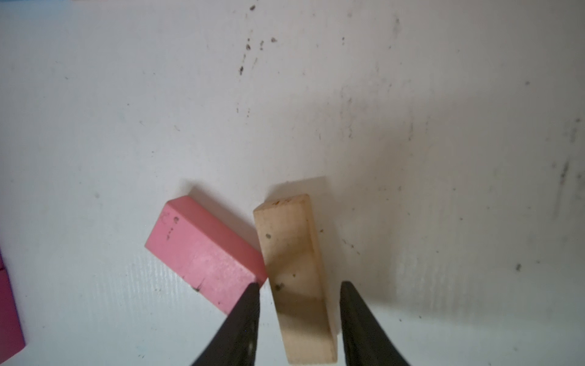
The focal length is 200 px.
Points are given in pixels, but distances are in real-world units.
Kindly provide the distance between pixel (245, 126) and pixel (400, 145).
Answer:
Straight line: 0.077 metres.
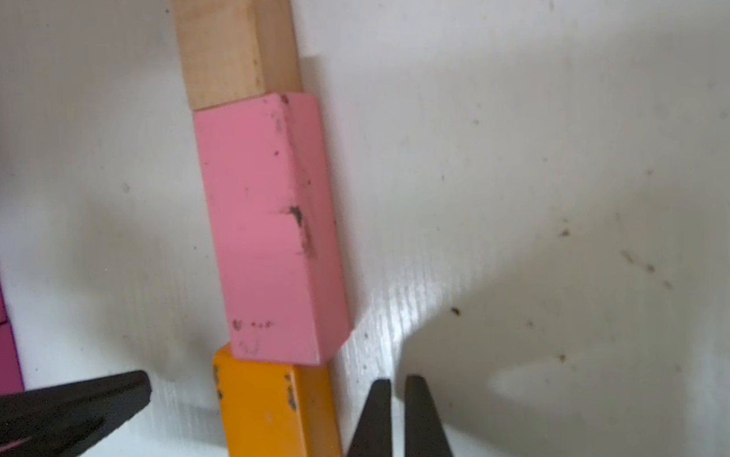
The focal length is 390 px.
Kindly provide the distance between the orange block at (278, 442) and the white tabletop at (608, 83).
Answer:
Straight line: 0.112 metres.
